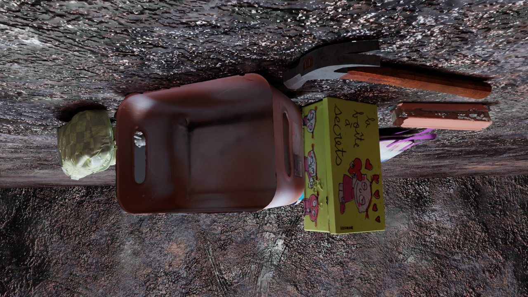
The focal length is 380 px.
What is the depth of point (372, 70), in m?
0.474
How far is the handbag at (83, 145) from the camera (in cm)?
69.8
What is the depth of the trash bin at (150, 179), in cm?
107.9
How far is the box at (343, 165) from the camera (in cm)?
64.8
